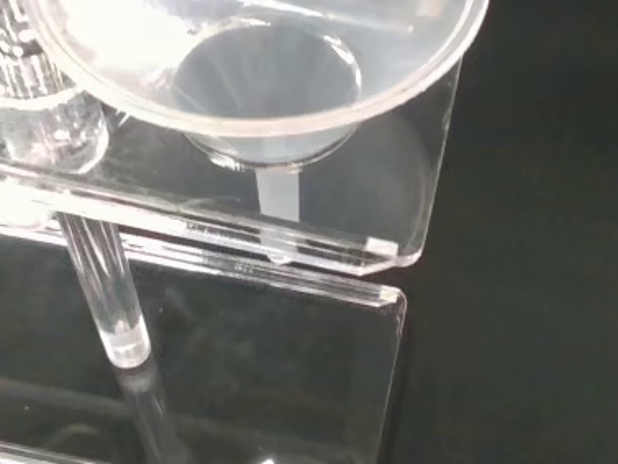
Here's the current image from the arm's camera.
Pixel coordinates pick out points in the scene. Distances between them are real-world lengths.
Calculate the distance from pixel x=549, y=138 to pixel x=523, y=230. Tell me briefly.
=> About 2 inches apart.
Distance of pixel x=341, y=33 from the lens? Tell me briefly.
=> Around 9 inches.
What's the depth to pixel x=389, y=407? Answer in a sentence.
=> The depth is 15 inches.
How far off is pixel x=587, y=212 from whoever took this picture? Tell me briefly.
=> 17 inches from the camera.
